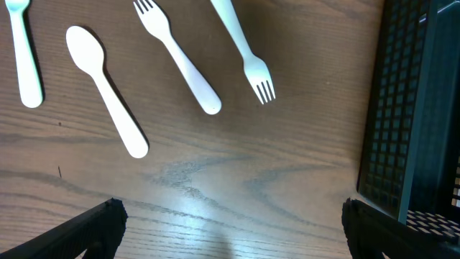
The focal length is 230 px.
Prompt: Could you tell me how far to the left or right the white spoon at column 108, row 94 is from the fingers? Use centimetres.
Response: Left 14.0 centimetres.

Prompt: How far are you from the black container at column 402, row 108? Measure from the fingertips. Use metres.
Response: 0.209 metres.

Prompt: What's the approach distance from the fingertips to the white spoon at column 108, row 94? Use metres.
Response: 0.184 metres.

